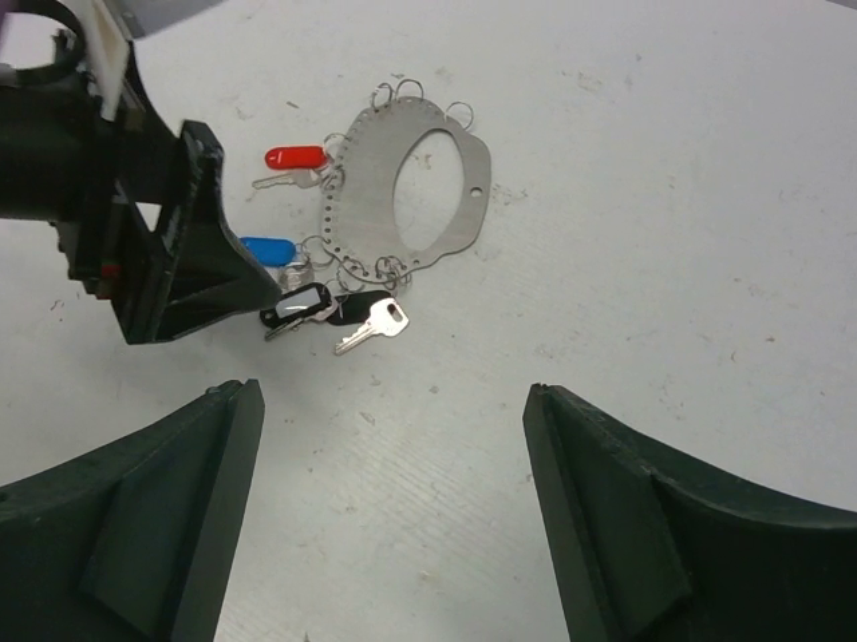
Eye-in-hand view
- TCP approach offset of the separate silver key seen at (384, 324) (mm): 162
